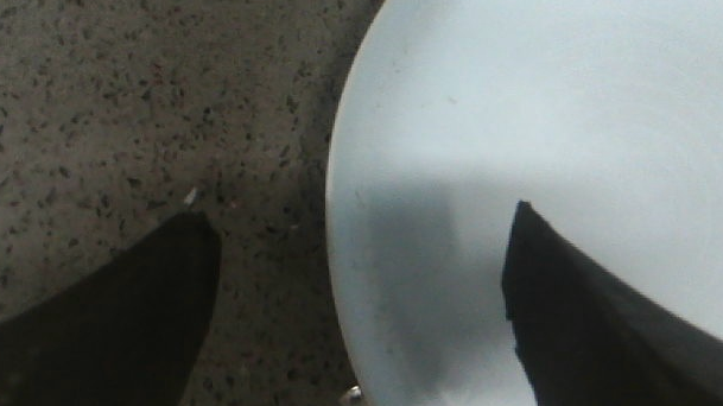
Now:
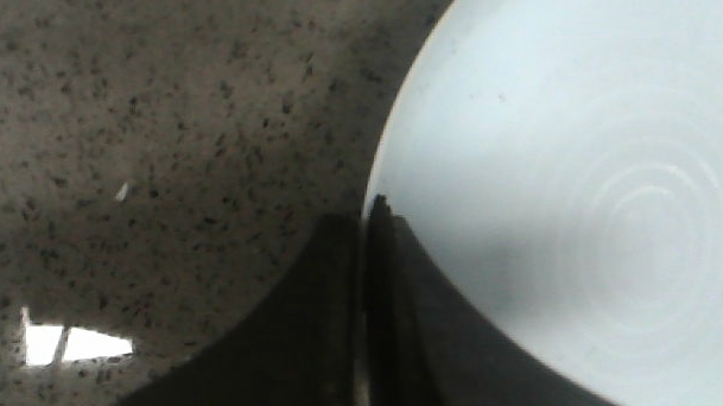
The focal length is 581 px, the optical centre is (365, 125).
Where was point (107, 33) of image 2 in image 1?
[188, 46]
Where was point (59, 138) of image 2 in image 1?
[137, 141]
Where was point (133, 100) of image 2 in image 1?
[207, 109]
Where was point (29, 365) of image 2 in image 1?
hidden
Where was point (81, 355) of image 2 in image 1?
hidden
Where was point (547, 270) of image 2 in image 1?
hidden
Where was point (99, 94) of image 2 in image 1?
[176, 102]
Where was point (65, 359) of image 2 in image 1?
hidden
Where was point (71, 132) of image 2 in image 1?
[148, 136]
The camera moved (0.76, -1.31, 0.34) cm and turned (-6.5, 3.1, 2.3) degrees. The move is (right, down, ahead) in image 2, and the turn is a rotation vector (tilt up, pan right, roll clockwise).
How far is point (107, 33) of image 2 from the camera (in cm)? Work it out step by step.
Same point in image 1: (188, 46)
Lens distortion: small
Without the rotation = (188, 46) rotated by (6.5, -3.1, -2.3) degrees = (144, -16)
Disparity in y = -16 - 33 = -49 px
Pixels from centre = -16 - 125 = -141 px
Depth = (focal length * move down - pixels from centre * move ahead) / disparity = (581 * (-1.31) - (-141) * 0.34) / (-49) = (-761.11 - (-47.94)) / (-49) = -713.17 / (-49) = 14.6 cm
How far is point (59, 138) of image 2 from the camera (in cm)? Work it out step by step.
Same point in image 1: (137, 141)
Lens distortion: small
Without the rotation = (137, 141) rotated by (6.5, -3.1, -2.3) degrees = (99, 85)
Disparity in y = 85 - 138 = -53 px
Pixels from centre = 85 - 125 = -40 px
Depth = (focal length * move down - pixels from centre * move ahead) / disparity = (581 * (-1.31) - (-40) * 0.34) / (-53) = (-761.11 - (-13.6)) / (-53) = -747.51 / (-53) = 14.1 cm
